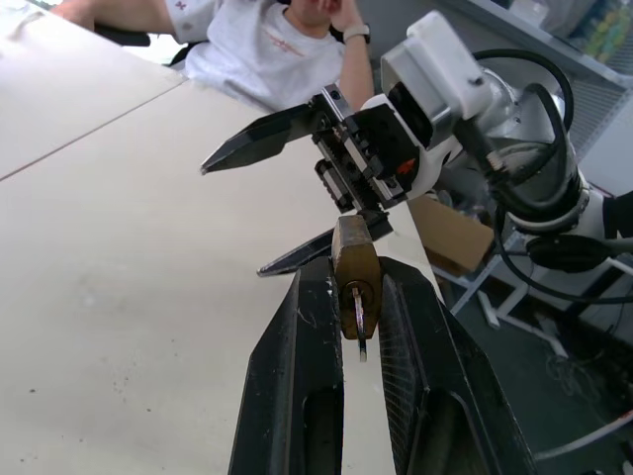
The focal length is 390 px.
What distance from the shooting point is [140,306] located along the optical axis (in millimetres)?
233

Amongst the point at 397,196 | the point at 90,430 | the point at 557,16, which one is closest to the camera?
the point at 90,430

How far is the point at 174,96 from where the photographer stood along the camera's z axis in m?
0.523

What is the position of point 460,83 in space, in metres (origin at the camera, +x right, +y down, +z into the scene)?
(0.063, -0.069, 0.171)

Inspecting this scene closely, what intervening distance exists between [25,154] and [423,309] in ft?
1.116

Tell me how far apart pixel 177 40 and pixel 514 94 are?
92.1 centimetres

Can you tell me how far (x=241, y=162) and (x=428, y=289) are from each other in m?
0.153

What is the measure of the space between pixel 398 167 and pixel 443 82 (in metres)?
0.051

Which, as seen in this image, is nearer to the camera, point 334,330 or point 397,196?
point 334,330

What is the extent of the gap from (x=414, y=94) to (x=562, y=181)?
15.1 centimetres

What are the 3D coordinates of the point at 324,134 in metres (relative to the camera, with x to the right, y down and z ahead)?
(0.005, -0.061, 0.227)

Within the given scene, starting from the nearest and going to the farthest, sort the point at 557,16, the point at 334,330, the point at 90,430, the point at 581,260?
the point at 334,330
the point at 90,430
the point at 581,260
the point at 557,16

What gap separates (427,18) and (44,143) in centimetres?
31.2

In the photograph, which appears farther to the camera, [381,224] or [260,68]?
[260,68]

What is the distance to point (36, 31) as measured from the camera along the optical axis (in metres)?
0.496

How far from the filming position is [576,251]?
30.8 centimetres

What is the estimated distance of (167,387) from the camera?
0.656ft

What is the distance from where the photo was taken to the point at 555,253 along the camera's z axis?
0.316 meters

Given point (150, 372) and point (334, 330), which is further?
point (150, 372)

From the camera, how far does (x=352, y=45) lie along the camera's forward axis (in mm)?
941

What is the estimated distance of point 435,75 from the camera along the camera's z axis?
0.172 meters

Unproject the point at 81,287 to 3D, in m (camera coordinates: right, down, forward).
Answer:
(-0.136, 0.028, 0.224)

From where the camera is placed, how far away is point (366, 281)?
0.293ft
